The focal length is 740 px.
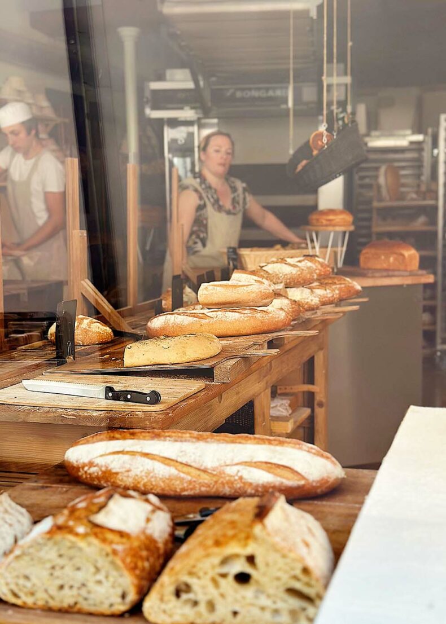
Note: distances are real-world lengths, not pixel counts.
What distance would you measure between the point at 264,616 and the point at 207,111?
20.5 ft

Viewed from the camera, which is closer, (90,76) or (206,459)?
(206,459)

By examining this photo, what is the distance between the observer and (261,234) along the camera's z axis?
570 centimetres

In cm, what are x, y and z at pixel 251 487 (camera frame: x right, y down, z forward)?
(4, 22, 93)

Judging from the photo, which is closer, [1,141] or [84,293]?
[84,293]

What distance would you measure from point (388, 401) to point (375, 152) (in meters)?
4.00

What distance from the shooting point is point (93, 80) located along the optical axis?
12.2 feet

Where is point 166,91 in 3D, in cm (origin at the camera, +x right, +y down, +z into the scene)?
(-48, -186, 630)

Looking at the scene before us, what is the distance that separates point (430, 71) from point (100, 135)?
4920mm

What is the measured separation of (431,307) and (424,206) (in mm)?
984

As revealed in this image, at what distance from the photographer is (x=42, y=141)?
4277mm

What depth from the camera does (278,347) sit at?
2312 millimetres

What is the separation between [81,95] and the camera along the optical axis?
3613 mm

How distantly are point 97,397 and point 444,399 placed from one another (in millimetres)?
4512

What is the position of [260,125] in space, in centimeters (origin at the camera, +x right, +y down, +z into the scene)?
(34, -170, 677)

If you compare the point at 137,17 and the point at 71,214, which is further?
the point at 137,17

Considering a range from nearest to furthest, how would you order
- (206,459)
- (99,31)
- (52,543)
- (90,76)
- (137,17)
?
(52,543)
(206,459)
(90,76)
(99,31)
(137,17)

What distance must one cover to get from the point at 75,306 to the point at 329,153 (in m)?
2.47

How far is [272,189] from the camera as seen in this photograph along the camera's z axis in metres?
6.75

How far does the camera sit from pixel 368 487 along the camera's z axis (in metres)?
0.94

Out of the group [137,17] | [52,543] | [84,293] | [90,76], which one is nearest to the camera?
[52,543]

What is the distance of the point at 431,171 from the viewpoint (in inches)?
288

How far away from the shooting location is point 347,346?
12.7ft
